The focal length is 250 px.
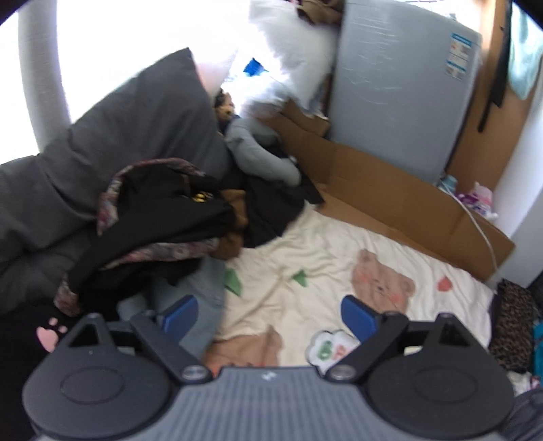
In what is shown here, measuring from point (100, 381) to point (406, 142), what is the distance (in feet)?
2.87

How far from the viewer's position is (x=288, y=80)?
687mm

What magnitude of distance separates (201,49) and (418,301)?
3.185 feet

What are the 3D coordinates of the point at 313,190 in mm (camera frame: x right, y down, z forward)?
(161, -165, 882)

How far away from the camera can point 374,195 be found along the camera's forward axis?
0.83 m

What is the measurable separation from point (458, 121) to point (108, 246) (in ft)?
3.24

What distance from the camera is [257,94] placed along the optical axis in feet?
2.46

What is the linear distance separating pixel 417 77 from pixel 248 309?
0.81 metres

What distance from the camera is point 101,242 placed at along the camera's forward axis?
406 mm

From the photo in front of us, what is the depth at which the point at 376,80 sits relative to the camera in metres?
0.61

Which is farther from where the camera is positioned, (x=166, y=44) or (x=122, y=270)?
(x=166, y=44)

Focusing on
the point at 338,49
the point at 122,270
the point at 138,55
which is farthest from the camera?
the point at 338,49

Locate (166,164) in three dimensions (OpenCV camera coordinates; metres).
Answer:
(-0.247, -0.174, 0.547)

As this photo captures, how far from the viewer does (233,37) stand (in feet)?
1.95

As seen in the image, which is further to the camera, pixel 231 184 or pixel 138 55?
pixel 231 184

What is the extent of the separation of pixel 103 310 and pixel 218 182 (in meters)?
0.47

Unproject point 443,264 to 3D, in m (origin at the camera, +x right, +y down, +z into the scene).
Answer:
(0.600, 0.097, 0.696)

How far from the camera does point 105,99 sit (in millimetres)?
432

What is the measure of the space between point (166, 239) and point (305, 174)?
2.100 ft

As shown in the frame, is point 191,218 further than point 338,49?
No

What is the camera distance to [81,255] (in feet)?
1.43

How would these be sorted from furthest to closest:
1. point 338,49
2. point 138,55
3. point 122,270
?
point 338,49
point 138,55
point 122,270

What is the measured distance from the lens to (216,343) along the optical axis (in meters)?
0.50
